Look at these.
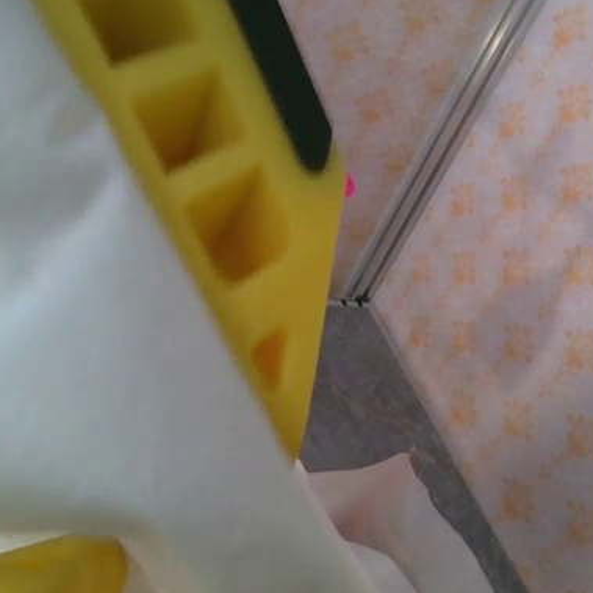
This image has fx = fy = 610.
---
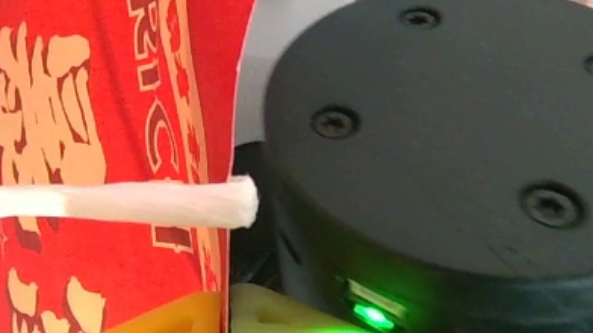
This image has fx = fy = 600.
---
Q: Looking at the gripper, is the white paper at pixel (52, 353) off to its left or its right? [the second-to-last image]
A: Left
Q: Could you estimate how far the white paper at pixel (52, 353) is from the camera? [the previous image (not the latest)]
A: About 5.8 centimeters
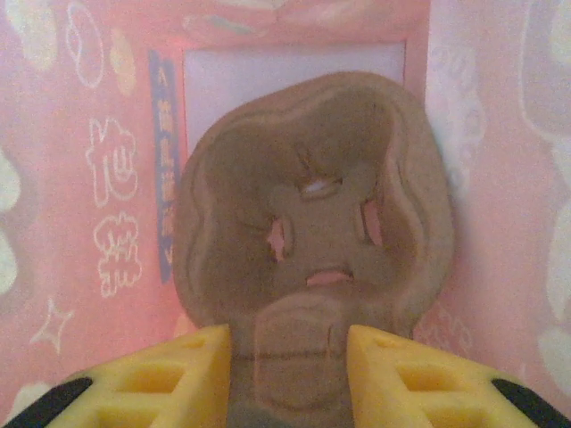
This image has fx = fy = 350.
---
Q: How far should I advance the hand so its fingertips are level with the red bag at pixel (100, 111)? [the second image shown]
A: About 5.4 centimeters
